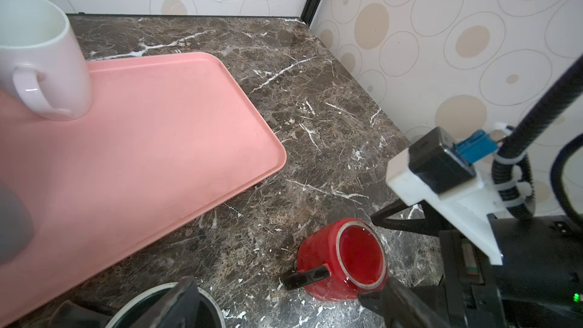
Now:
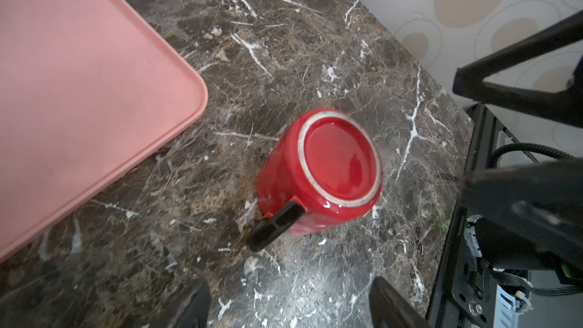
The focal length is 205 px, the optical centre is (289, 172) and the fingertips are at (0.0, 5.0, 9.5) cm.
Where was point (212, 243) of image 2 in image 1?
[278, 243]
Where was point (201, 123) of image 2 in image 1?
[279, 172]
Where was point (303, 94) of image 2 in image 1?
[338, 165]
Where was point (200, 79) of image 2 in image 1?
[283, 147]
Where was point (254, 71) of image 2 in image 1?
[310, 147]
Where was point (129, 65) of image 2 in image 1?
[247, 135]
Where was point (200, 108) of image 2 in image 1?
[282, 164]
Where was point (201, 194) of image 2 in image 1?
[275, 213]
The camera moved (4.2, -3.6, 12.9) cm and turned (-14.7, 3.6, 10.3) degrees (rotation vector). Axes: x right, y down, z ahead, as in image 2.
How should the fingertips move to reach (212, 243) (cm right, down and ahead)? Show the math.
In image 1: (278, 243)
Lens distortion: small
Without the rotation = (278, 243) rotated by (14.7, -3.6, -10.3) degrees = (274, 190)
Parallax in x = 274 - 212 = 62 px
Pixels from centre = 274 - 289 = -15 px
Depth = (focal length · move right - pixels from centre · move ahead) / parallax = (205 · 4.2 - (-15) · 12.9) / 62 = (861 - (-193.5)) / 62 = 1054.5 / 62 = 17.0 cm
Right of the camera ≈ -6.4 cm
Down from the camera ≈ 5.6 cm
From the fingertips = (right, down, depth) - fingertips = (-6.4, 5.6, 17.0) - (0.0, 5.0, 9.5) = (-6.4, 0.6, 7.5) cm
Between the fingers? no
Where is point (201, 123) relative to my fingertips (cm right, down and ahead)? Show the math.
In image 1: (279, 172)
Lens distortion: small
Without the rotation = (279, 172) rotated by (14.7, -3.6, -10.3) degrees = (261, 121)
Parallax in x = 261 - 201 = 60 px
Pixels from centre = 261 - 289 = -28 px
Depth = (focal length · move right - pixels from centre · move ahead) / parallax = (205 · 4.2 - (-28) · 12.9) / 60 = (861 - (-361.2)) / 60 = 1222.2 / 60 = 20.4 cm
Right of the camera ≈ -8.7 cm
Down from the camera ≈ -4.5 cm
From the fingertips = (right, down, depth) - fingertips = (-8.7, -4.5, 20.4) - (0.0, 5.0, 9.5) = (-8.7, -9.5, 10.9) cm
Between the fingers? no
